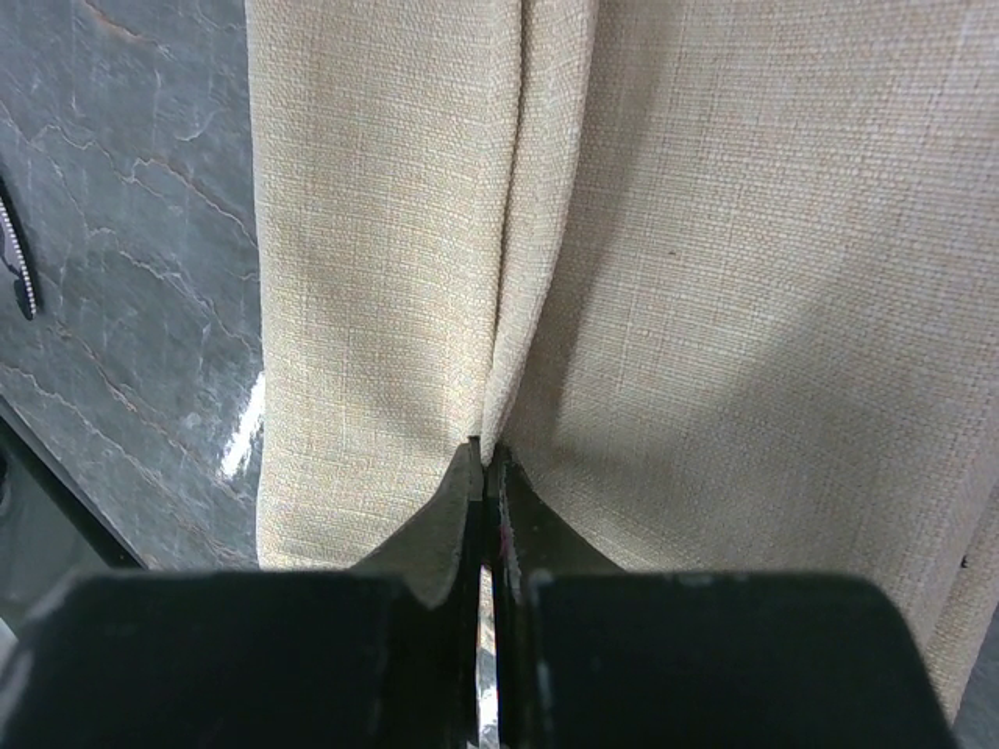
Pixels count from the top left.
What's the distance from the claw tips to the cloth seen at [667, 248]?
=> About 2.6 inches
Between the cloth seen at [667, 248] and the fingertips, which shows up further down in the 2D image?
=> The fingertips
